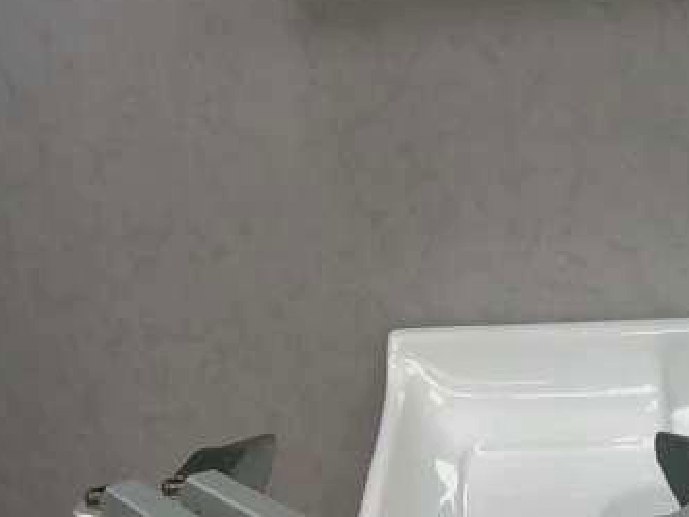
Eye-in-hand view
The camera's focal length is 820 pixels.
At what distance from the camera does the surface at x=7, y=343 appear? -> About 28.4 in.
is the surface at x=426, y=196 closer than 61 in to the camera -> Yes.
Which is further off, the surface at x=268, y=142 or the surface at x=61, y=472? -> The surface at x=61, y=472.
